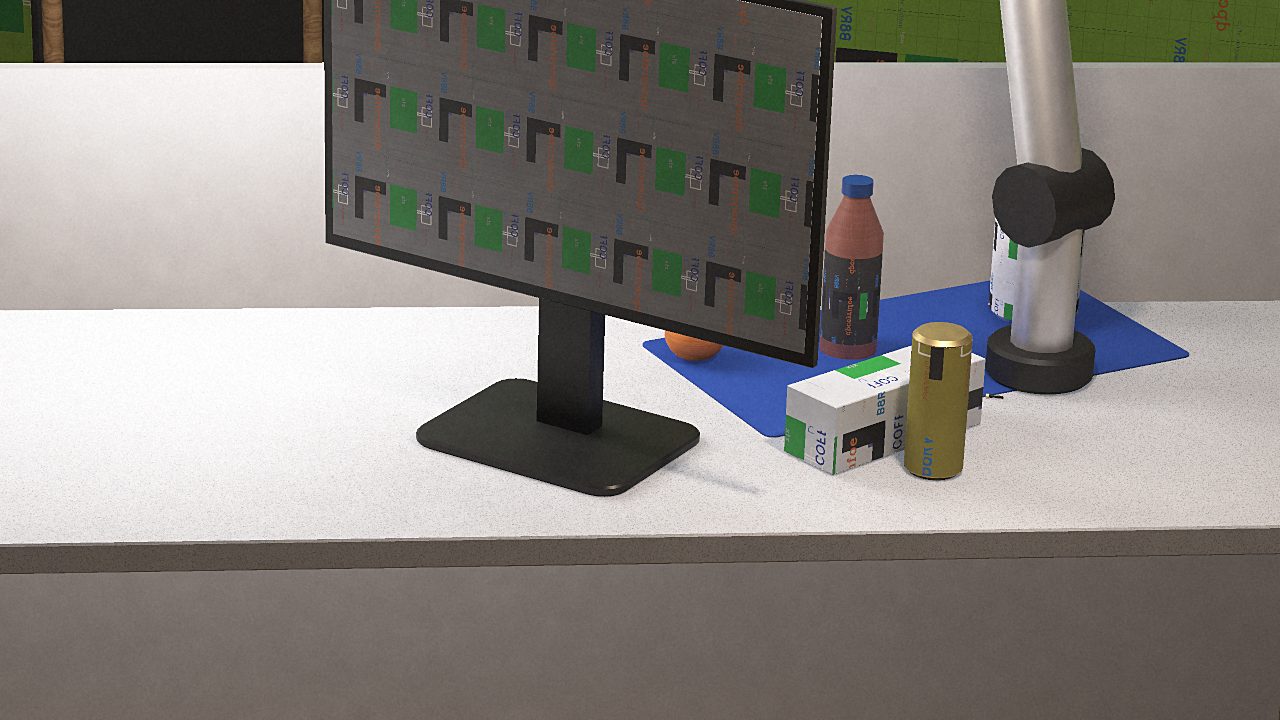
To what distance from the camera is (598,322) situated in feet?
9.681

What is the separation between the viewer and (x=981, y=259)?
12.072 feet

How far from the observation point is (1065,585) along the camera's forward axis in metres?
3.849

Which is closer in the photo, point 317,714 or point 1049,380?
point 1049,380

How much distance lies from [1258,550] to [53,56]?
203.5cm

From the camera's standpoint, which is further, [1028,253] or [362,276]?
[362,276]

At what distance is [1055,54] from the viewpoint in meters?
3.039

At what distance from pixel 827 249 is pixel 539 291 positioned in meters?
0.349

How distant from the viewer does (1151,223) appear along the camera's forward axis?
3683mm

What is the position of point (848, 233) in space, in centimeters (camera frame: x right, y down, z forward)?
(19.9, -12.0, 314.1)

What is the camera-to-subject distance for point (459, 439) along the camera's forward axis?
9.724 feet

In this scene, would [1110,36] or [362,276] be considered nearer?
[362,276]

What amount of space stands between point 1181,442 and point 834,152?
0.716 meters

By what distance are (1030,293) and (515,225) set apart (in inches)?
20.14

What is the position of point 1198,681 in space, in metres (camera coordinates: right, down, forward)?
(0.663, 0.382, 3.917)

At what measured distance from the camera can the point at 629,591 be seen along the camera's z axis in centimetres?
379.7

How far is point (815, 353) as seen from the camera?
2814 millimetres
